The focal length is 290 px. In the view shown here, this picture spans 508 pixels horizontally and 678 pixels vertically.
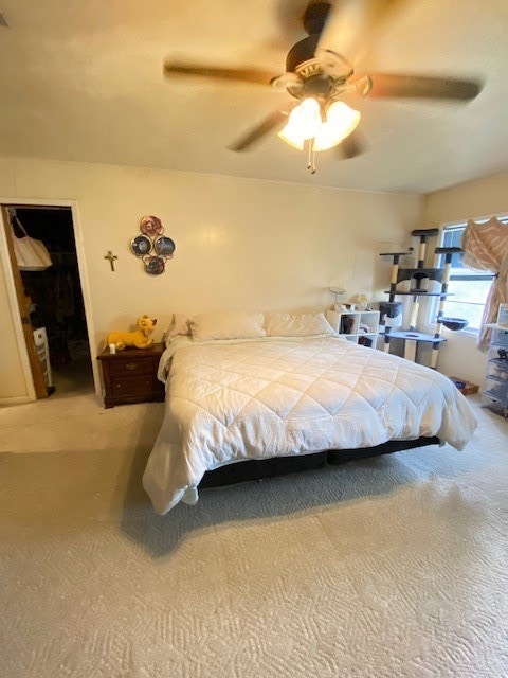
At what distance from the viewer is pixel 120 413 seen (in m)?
2.80

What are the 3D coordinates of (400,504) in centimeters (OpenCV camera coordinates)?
(86, 97, 172)

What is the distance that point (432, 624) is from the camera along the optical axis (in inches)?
44.5

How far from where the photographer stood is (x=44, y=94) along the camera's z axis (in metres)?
1.70

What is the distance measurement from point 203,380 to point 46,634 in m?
1.20

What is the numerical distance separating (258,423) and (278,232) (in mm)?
2628

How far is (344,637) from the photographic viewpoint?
3.58ft

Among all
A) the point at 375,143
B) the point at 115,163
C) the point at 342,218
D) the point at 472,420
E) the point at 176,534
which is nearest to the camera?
the point at 176,534

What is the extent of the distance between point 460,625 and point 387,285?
3.58 m

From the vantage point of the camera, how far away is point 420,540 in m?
1.48

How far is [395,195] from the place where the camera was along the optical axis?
380cm

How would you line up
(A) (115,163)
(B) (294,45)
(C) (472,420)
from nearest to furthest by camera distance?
1. (B) (294,45)
2. (C) (472,420)
3. (A) (115,163)

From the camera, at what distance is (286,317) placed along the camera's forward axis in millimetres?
3297

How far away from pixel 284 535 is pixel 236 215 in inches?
119

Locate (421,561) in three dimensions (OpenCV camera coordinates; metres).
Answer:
(0.79, 1.05, 1.37)

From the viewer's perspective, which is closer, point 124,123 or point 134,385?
point 124,123

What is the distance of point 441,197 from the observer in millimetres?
3693

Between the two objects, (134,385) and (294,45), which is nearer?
(294,45)

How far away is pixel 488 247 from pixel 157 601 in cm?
394

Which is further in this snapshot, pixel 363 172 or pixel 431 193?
pixel 431 193

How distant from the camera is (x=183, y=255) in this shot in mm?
3227

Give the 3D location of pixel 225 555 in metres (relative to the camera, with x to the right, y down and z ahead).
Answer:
(-0.13, 1.04, 1.40)

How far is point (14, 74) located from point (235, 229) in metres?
2.10
